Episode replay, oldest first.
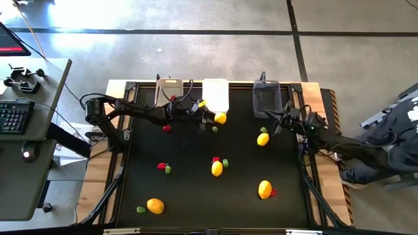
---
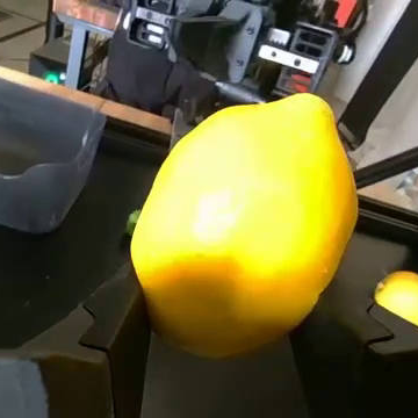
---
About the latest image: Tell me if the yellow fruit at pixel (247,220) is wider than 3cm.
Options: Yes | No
Yes
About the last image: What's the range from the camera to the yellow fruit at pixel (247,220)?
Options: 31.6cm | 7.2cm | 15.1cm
7.2cm
